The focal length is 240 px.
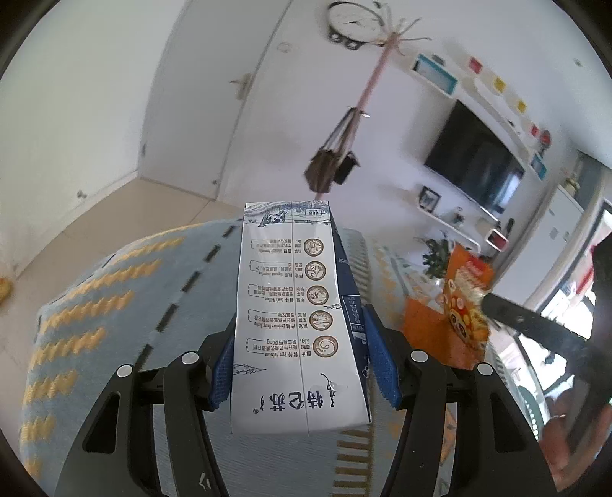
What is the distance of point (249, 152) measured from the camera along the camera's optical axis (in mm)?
1517

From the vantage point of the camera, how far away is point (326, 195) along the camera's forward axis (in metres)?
1.700

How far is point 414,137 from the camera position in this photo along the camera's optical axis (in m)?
1.405

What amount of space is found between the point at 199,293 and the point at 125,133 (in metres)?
1.816

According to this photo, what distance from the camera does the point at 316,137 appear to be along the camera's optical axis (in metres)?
1.449

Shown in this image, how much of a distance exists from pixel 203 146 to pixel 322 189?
0.949 meters

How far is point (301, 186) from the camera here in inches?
65.21

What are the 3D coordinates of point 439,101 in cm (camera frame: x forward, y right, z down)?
(121.3, 96.2, -108.2)

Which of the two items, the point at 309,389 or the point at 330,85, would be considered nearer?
the point at 309,389

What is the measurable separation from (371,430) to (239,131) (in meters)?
1.696

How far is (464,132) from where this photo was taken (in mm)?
1281

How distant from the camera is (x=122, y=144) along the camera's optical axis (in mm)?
1181

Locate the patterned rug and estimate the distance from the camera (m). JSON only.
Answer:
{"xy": [114, 306], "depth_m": 0.124}

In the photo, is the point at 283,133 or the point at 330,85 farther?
the point at 283,133

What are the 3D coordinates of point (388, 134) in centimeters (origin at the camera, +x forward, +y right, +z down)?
(141.5, 58.0, -82.1)

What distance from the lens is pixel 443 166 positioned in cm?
145.8

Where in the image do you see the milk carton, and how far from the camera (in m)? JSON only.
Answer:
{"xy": [294, 318], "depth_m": 0.101}

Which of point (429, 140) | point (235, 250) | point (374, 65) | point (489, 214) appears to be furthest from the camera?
point (489, 214)

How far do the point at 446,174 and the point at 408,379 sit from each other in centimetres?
189.2
